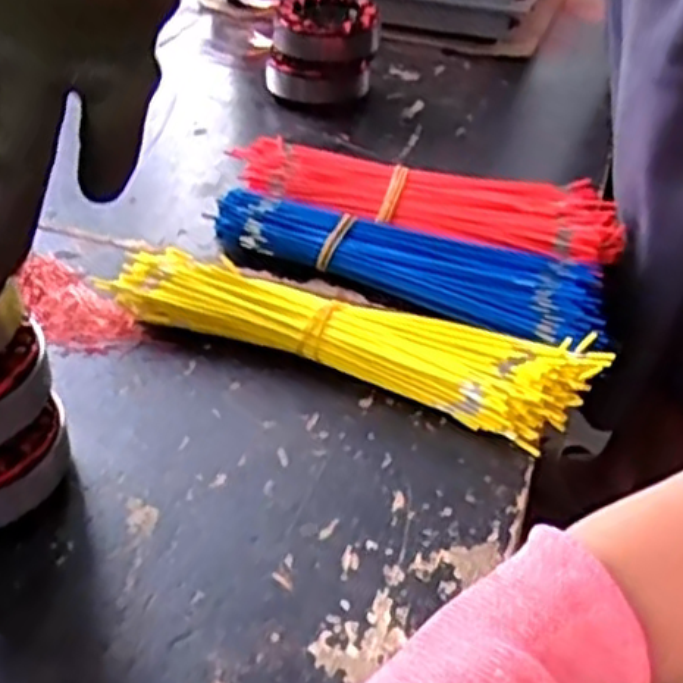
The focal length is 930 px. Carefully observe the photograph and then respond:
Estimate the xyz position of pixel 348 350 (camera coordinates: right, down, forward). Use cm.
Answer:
(0.4, 0.5, 49.3)

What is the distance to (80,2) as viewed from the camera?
0.27 m

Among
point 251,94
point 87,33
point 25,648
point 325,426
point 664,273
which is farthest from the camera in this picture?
point 251,94

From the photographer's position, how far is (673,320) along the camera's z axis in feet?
2.01

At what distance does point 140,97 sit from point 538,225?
341 millimetres

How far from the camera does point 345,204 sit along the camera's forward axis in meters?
0.60

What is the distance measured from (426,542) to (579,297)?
0.20 meters

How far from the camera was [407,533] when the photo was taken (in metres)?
0.42

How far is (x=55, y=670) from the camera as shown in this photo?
1.206ft

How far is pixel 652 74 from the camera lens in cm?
54.2

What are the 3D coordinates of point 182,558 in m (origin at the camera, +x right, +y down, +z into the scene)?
(-0.070, 0.095, 0.411)

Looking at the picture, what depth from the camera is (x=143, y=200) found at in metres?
0.65

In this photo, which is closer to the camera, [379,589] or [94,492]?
[379,589]

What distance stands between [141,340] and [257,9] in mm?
389

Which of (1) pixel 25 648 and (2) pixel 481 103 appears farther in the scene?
(2) pixel 481 103

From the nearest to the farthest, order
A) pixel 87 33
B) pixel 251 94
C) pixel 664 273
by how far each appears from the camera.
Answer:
pixel 87 33, pixel 664 273, pixel 251 94

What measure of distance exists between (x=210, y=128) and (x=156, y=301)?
270mm

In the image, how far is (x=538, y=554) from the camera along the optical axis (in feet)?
0.88

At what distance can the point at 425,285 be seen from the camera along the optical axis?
1.828ft

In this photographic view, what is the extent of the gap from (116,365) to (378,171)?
0.23 m

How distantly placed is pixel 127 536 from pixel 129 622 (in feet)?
0.15

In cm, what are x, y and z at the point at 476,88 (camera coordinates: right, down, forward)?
(12.0, -22.4, 82.5)
